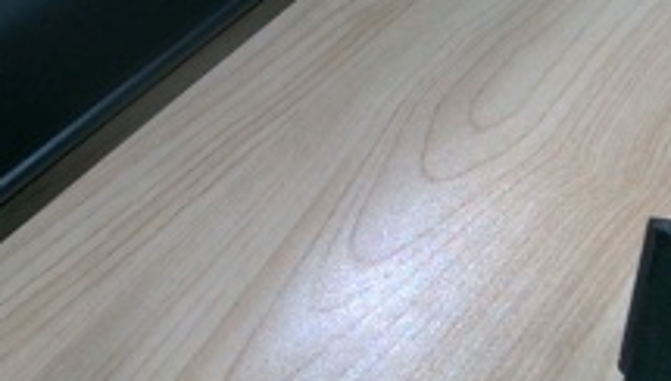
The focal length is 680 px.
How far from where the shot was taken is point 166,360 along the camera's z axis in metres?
0.170

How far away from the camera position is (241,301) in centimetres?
18.2

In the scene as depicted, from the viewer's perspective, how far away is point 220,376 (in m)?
0.166

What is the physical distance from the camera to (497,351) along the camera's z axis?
0.562 ft

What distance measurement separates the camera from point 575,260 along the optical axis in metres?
0.188
